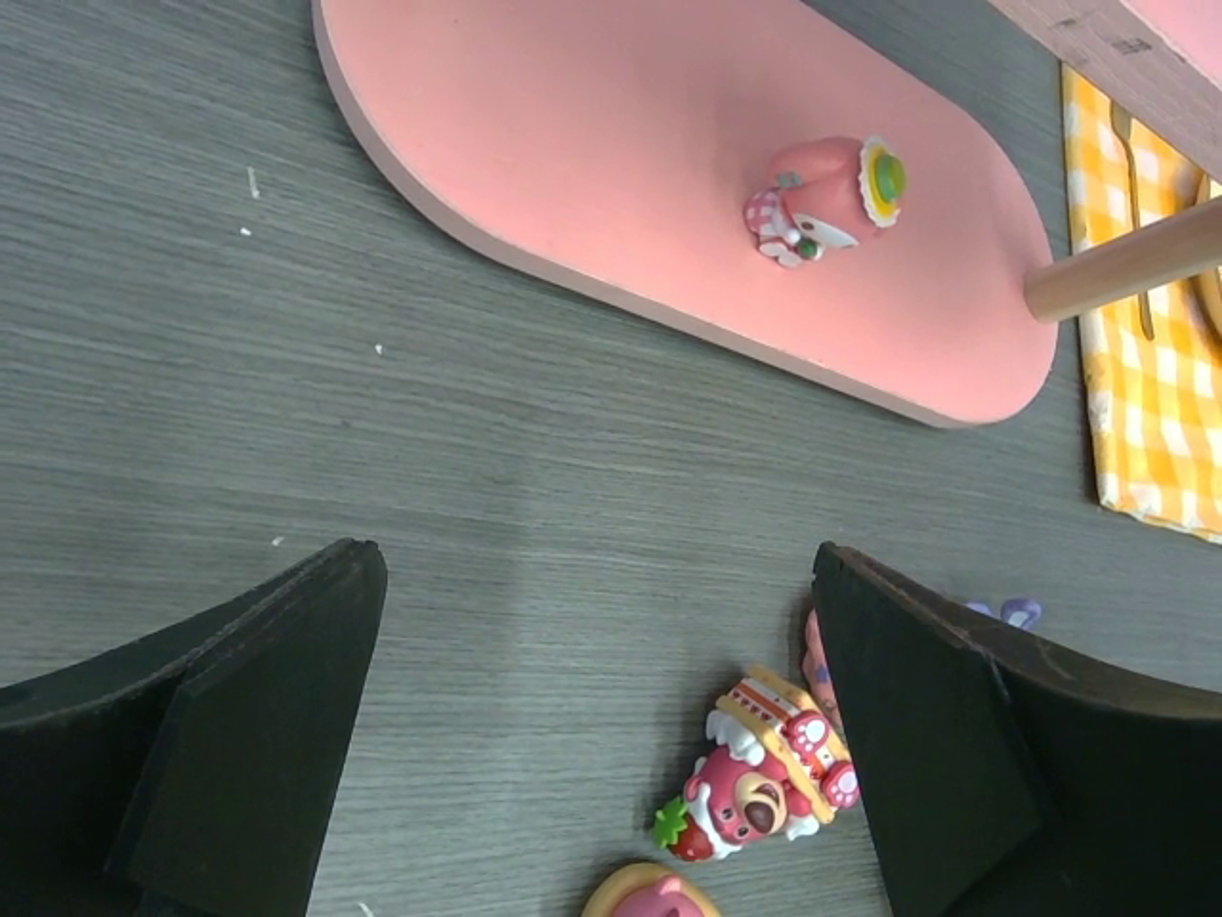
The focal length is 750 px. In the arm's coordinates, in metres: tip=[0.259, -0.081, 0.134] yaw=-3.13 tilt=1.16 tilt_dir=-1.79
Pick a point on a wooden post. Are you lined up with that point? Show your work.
Wooden post: at (1177, 247)
Going straight down, the gripper lands at: (428, 587)
Gap right in the image ≈ 0.308 m
Gap up in the image ≈ 0.156 m
Image right, in the arm's axes = (cos(yaw), sin(yaw)) = (cos(-3.13), sin(-3.13)) = (-1.000, -0.012)
Image up, in the arm's axes = (-sin(yaw), cos(yaw)) = (0.012, -1.000)
Move = gap right × image right + gap up × image up = 0.308 × (-1.000, -0.012) + 0.156 × (0.012, -1.000) = (-0.306, -0.160) m
Target = tip + move = (0.259, -0.081) + (-0.306, -0.160) = (-0.047, -0.241) m
Distance to move = √((-0.306)² + (-0.160)²) = 0.345 m
Lined up (within 0.02 m)? 0.345 ≥ 0.02, so no
